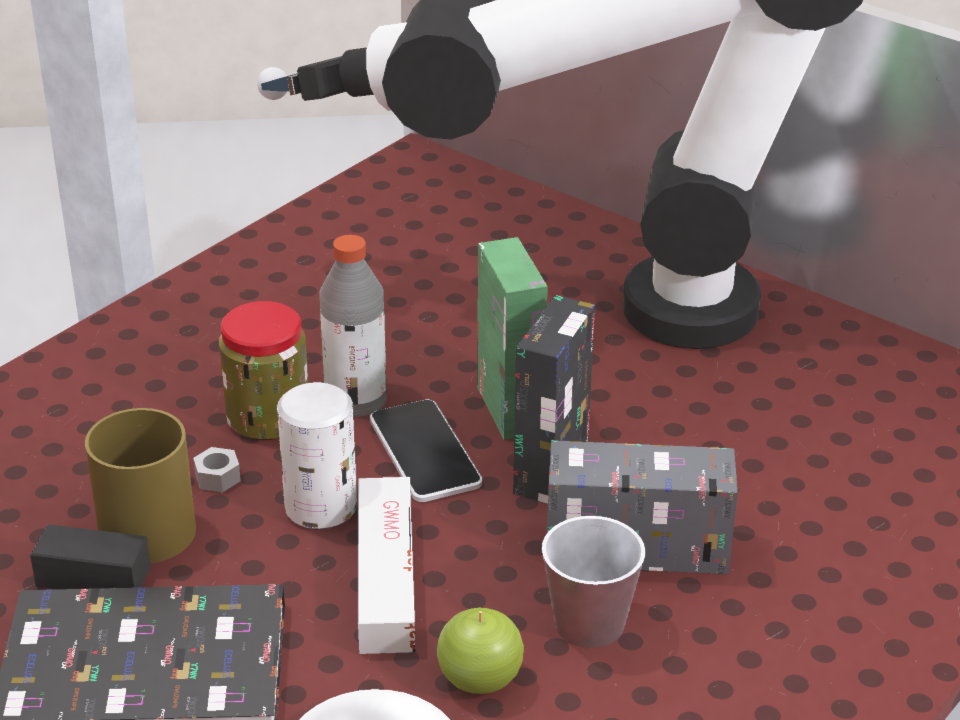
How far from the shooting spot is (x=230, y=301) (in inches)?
76.13

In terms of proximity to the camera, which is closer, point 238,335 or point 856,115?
point 238,335

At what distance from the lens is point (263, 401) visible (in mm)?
1703

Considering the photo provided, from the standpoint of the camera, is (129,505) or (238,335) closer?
(129,505)

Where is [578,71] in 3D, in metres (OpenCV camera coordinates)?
(0.110, -0.324, 2.024)

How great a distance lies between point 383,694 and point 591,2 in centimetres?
66.9

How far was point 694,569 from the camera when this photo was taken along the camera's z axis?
1.583m

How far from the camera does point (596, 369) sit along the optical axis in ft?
6.020

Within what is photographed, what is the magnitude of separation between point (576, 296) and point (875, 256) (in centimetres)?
31.7

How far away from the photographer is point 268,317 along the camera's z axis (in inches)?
67.16

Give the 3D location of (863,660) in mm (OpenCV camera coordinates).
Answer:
(318, 249, 1498)

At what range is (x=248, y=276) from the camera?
6.477ft

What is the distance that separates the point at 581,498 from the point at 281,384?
32.8 centimetres

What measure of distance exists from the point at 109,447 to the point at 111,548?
0.330ft

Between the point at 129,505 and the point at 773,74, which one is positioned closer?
the point at 129,505

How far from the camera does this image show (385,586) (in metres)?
1.517

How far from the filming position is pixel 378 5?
12.432ft

